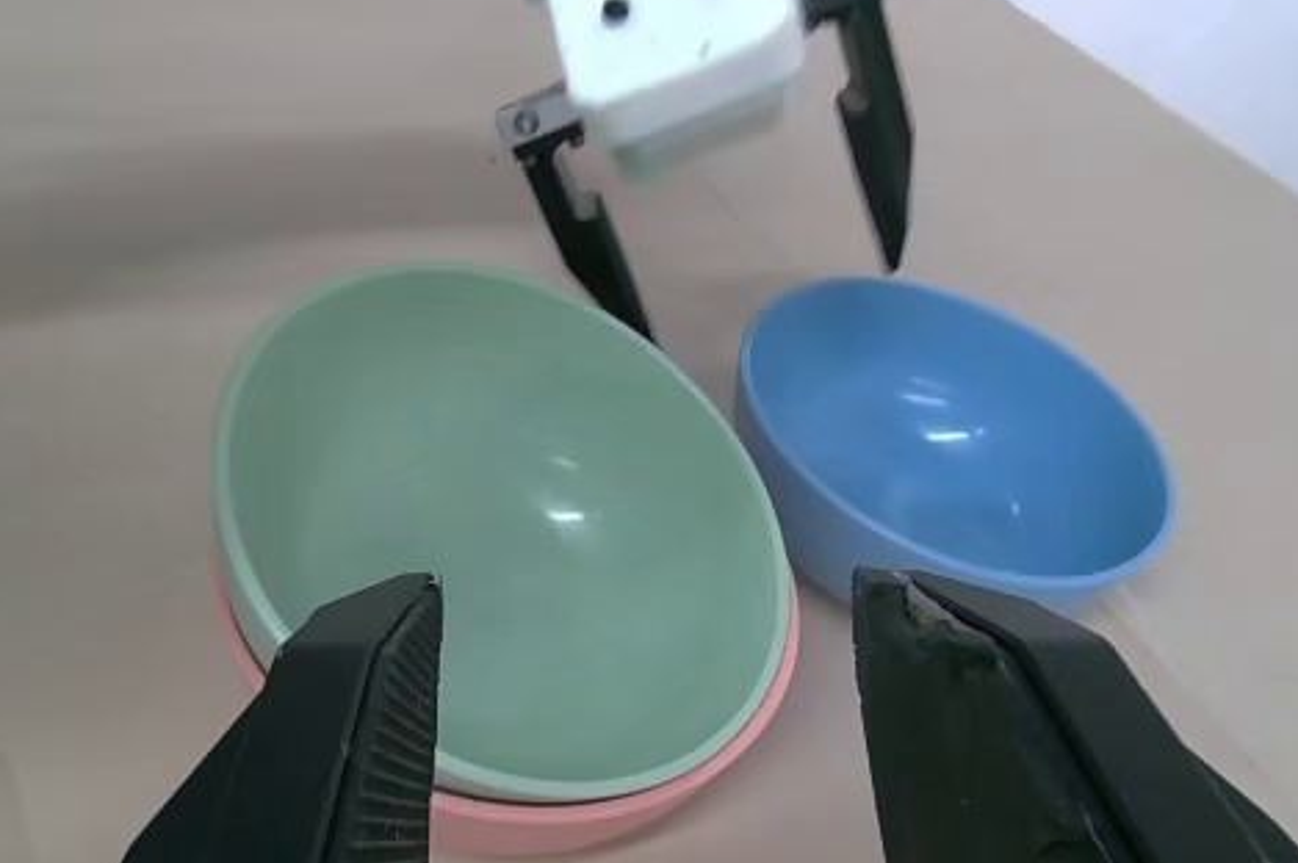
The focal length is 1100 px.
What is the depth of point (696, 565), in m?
0.274
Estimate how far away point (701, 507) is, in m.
0.278
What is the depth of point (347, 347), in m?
0.258
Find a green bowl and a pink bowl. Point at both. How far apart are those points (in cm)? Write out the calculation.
Green bowl: at (460, 424), depth ≈ 28.8 cm
Pink bowl: at (471, 825), depth ≈ 21.9 cm
Difference across the image ≈ 8.5 cm
Depth difference = 28.8 - 21.9 = 6.9 cm
Straight-line distance = √(difference across the image² + depth difference²) = √(8.5² + 6.9²) = 10.9 cm
